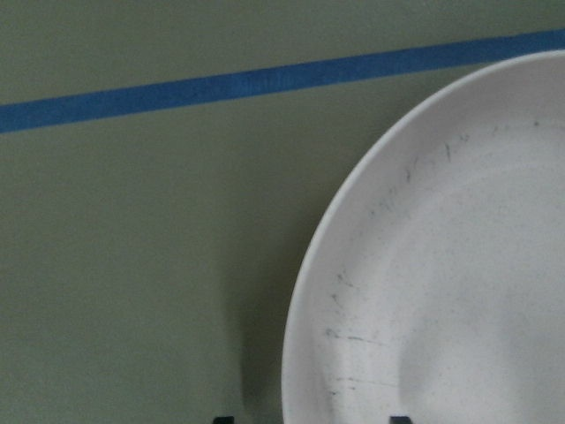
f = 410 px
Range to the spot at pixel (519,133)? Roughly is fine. Looks like 7 in.
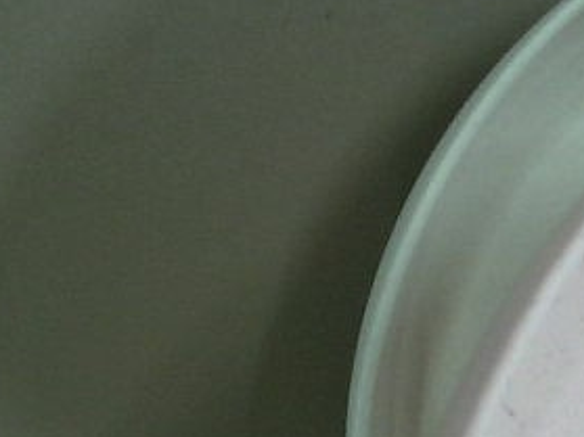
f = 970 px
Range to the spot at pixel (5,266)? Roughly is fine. Looks like 7 in.
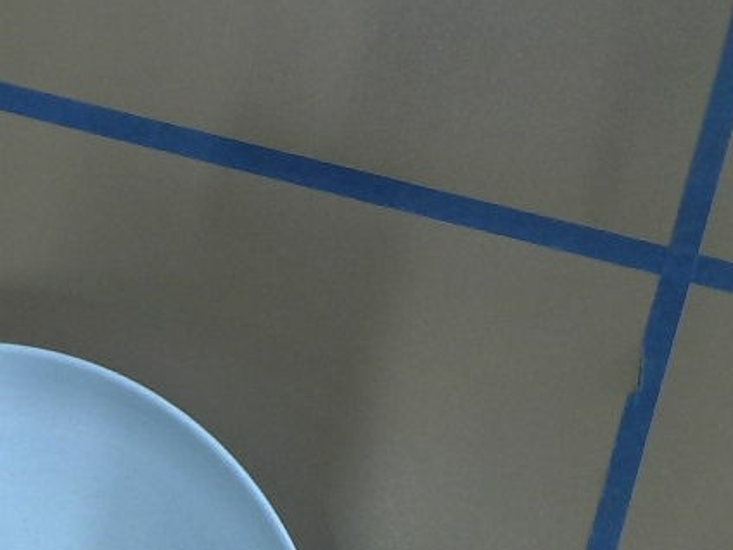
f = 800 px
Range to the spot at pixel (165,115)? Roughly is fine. Looks like 11 in.
